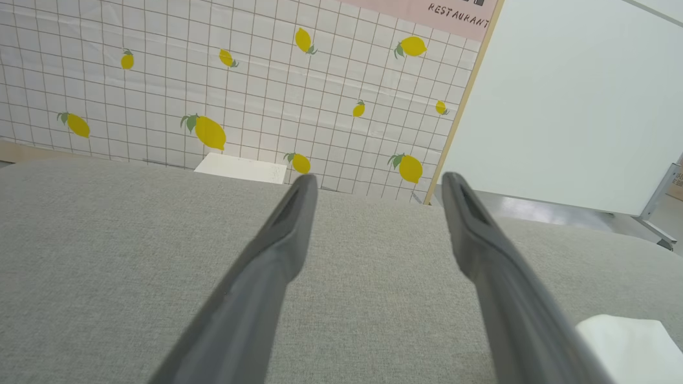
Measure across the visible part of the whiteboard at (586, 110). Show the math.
True span: about 73.7 cm
Endpoints: (549, 201), (631, 4)
Span in pixels = sqrt((631 - 549)^2 + (201 - 4)^2) = 213 px
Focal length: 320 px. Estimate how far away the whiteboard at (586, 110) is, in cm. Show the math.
Depth = focal length * true span / span in pixels = 320 * 73.7 / 213 = 110.7 cm
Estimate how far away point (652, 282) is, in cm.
42.1
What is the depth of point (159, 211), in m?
0.312
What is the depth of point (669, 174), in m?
1.298
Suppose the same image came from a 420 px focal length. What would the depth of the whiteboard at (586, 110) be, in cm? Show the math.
Depth = focal length * true span / span in pixels = 420 * 73.7 / 213 = 145.3 cm
